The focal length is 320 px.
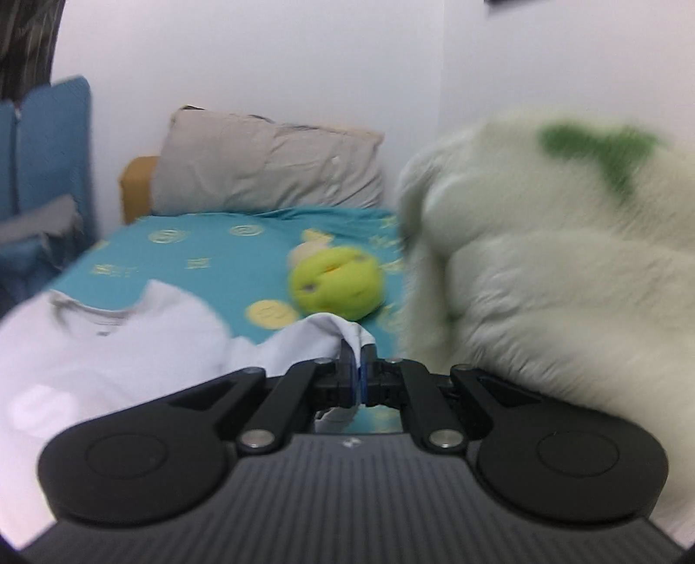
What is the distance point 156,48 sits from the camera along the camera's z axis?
0.746 m

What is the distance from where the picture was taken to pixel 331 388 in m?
0.092

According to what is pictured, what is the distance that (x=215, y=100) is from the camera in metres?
0.885

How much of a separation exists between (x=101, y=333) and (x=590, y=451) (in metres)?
0.450

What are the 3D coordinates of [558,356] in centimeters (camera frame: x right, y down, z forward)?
(5.6, 2.4, 7.3)

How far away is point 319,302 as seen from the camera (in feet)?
1.408

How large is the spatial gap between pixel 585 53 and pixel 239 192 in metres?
0.938

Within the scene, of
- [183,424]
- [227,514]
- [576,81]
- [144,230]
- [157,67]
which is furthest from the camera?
[157,67]

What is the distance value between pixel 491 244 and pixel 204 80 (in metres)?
1.102

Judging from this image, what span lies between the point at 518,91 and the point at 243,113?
2.754 feet

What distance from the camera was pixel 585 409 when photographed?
0.060 meters

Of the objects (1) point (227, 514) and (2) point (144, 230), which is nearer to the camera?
(1) point (227, 514)

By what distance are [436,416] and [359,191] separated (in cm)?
85.1

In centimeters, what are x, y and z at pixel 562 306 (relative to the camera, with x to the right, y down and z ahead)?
(6.0, 1.1, 7.8)

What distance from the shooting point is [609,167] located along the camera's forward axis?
0.081 meters

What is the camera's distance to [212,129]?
2.626 ft

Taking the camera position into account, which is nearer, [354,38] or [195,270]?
[195,270]

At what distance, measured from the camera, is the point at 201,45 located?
2.598 ft

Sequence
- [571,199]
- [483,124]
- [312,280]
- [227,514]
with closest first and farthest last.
[227,514] < [571,199] < [483,124] < [312,280]

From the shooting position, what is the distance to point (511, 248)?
0.098 metres

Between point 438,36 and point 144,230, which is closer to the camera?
point 144,230

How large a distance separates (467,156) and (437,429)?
11.7cm

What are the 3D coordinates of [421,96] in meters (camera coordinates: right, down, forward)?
(0.255, -0.639, 1.053)
